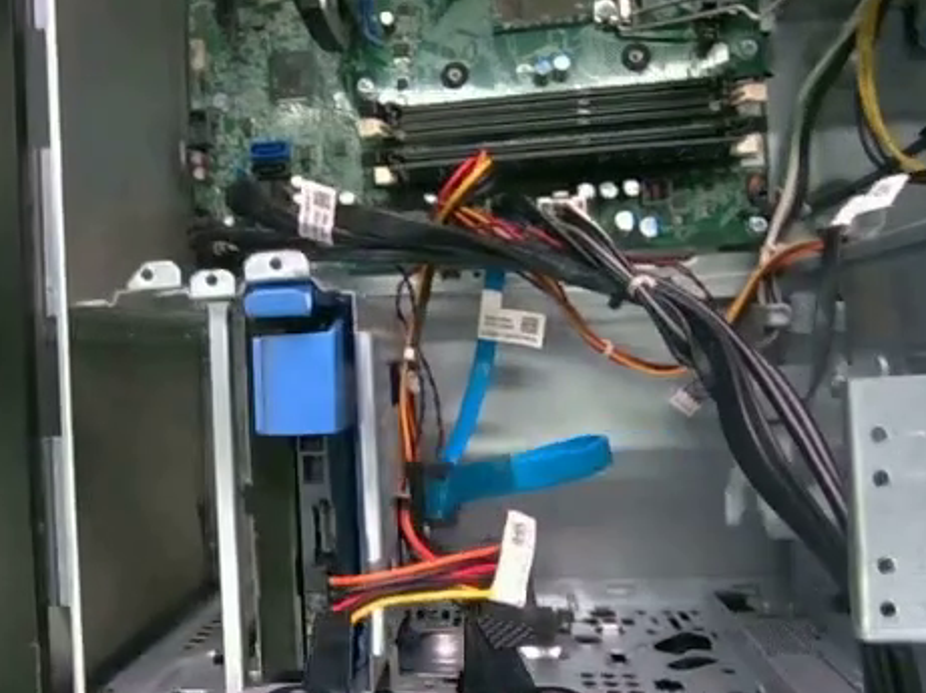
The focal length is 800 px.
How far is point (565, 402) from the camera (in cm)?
34.9
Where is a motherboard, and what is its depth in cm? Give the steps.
Position in the image: (402, 13)
Opposite edges: (189, 51), (766, 51)
Size in the image = 766 - 189 = 577 px
Real size ≈ 24.4 cm
Depth = focal length · real size / size in the image = 800 · 24.4 / 577 = 33.8 cm
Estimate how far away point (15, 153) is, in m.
0.20
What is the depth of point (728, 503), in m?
0.28
